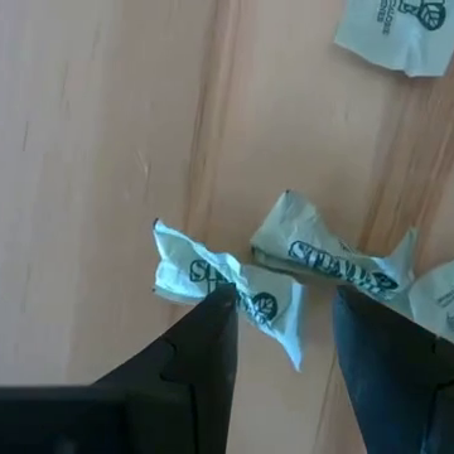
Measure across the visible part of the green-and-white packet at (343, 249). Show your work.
Actual span: about 4.9 cm
Edges: (264, 222), (413, 274)
Apparent span = sqrt((413 - 264)^2 + (274 - 222)^2) = 158 px
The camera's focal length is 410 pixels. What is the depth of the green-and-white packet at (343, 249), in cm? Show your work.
Depth = focal length * actual span / apparent span = 410 * 4.9 / 158 = 12.7 cm
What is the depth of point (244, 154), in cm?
12.6
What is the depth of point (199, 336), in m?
0.075
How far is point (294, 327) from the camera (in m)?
0.119
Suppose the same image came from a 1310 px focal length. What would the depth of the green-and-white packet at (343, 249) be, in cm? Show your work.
Depth = focal length * actual span / apparent span = 1310 * 4.9 / 158 = 40.6 cm
